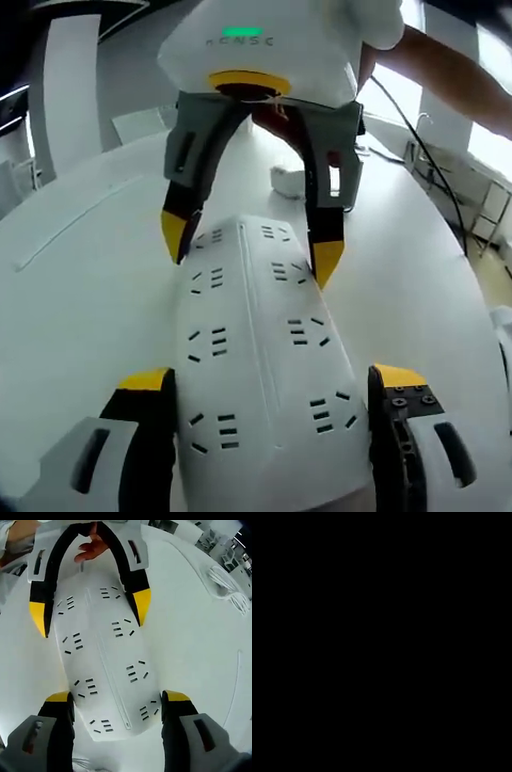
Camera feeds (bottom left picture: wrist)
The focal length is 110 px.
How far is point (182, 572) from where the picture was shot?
18.4cm

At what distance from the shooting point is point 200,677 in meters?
0.149

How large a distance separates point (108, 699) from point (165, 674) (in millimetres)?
82

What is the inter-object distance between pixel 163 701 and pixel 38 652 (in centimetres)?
16.3

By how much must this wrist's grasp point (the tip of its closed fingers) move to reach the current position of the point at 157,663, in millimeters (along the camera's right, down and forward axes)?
(40, -31, 11)

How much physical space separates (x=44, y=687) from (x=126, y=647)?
0.119 meters

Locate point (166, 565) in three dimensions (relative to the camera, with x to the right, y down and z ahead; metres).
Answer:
(0.089, -0.169, 0.179)

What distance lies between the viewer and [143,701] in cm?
10.3

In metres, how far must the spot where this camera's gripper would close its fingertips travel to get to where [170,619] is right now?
0.117

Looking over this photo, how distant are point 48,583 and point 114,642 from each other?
0.091 m

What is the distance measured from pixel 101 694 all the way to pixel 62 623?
0.085 m

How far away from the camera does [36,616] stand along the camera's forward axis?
88 millimetres

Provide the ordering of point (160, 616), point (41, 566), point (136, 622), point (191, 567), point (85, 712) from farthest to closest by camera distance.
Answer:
point (191, 567) → point (160, 616) → point (136, 622) → point (85, 712) → point (41, 566)

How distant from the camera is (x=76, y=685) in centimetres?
9.8

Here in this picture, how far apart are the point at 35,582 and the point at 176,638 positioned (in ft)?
0.611

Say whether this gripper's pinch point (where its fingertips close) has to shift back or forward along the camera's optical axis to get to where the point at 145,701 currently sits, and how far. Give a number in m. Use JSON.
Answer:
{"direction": "back", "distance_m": 0.025}

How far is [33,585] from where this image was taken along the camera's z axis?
67mm

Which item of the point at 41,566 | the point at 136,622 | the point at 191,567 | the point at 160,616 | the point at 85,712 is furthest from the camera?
the point at 191,567

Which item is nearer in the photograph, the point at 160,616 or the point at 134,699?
the point at 134,699

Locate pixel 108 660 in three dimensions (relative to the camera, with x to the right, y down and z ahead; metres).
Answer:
(-0.017, 0.014, 0.104)

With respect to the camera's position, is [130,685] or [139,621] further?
[139,621]

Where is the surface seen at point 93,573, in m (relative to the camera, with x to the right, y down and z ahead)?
(-0.040, -0.096, 0.119)

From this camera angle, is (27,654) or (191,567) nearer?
(27,654)

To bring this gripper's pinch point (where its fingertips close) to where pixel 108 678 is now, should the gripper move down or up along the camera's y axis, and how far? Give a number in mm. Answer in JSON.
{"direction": "up", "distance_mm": 24}

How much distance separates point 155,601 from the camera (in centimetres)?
15.5

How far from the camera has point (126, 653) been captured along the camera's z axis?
0.365 feet

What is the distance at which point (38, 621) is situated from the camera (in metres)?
0.092
